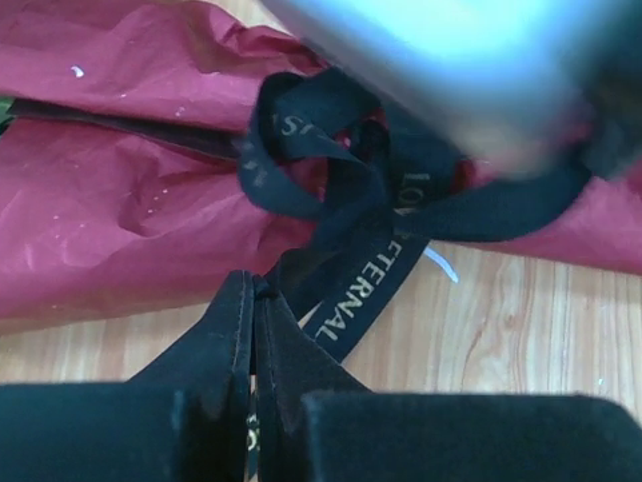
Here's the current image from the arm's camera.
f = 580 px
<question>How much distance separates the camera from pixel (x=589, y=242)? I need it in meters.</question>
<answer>0.227 m</answer>
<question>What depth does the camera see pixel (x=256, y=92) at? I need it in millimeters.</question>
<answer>233 mm</answer>
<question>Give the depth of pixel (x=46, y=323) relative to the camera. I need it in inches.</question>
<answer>9.6 in</answer>
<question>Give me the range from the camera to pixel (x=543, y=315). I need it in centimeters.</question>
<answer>26.1 cm</answer>
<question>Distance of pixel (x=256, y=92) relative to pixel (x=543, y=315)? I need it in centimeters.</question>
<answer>15.6 cm</answer>
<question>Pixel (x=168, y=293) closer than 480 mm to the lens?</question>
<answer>Yes</answer>
